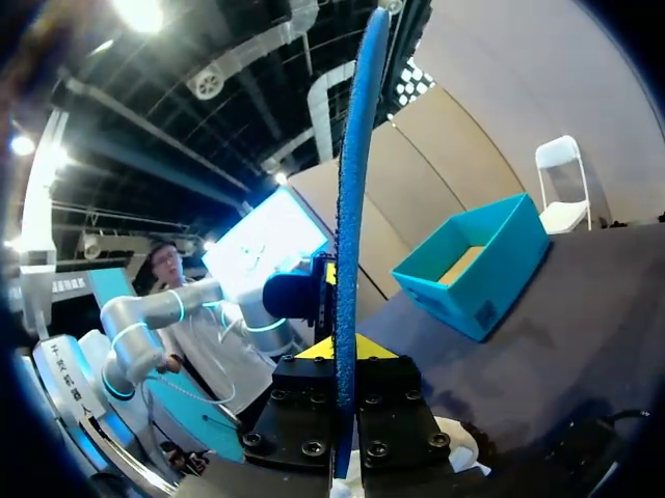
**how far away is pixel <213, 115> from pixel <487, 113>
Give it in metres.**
4.437

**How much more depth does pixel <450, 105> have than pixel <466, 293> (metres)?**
1.567

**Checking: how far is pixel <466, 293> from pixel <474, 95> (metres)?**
1.665

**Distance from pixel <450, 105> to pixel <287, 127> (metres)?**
4.184

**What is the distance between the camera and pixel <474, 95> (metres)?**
1.108

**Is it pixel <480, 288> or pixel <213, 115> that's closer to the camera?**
pixel <480, 288>

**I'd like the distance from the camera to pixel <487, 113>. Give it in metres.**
1.146

